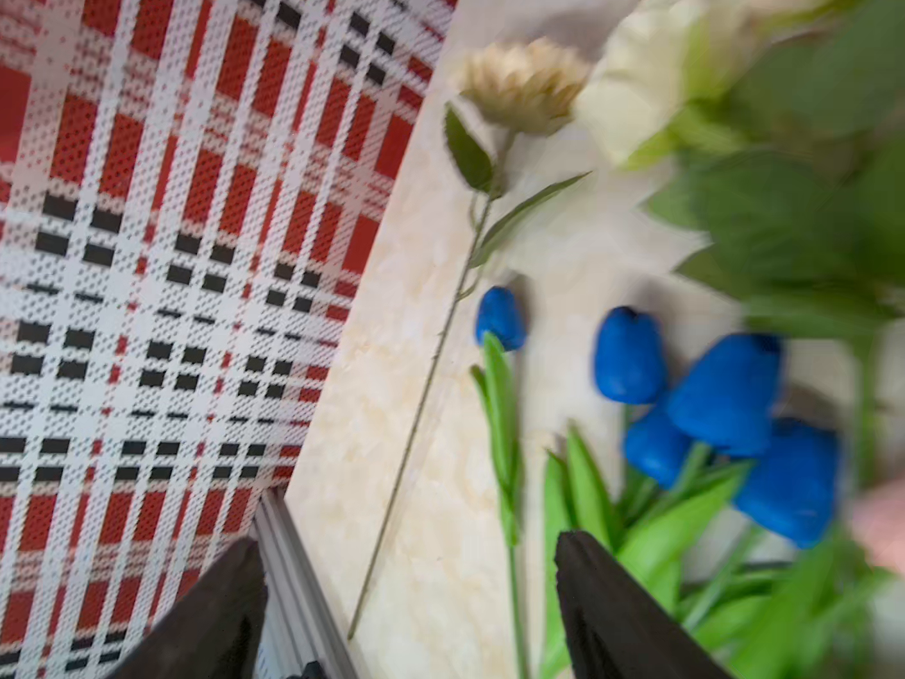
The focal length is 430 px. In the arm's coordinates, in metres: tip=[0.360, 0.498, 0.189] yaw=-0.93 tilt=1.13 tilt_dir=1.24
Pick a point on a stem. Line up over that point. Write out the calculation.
Stem: pixel (707, 598)
Spot straight below the gripper: (668, 544)
Offset right in the picture ≈ 0.004 m
Offset up in the picture ≈ -0.019 m
Picture right, in the arm's axes = (cos(yaw), sin(yaw)) = (cos(-0.93), sin(-0.93)) = (0.598, -0.802)
Picture up, in the arm's axes = (-sin(yaw), cos(yaw)) = (0.802, 0.598)
Move = offset right × picture right + offset up × picture up = 0.004 × (0.598, -0.802) + (-0.019) × (0.802, 0.598) = (-0.013, -0.015) m
New position = tip + move = (0.360, 0.498) + (-0.013, -0.015) = (0.347, 0.483) m
Length of the move = √((-0.013)² + (-0.015)²) = 0.01985 m
Lined up to begin with (within 0.02 m)? 0.01985 < 0.02, so yes
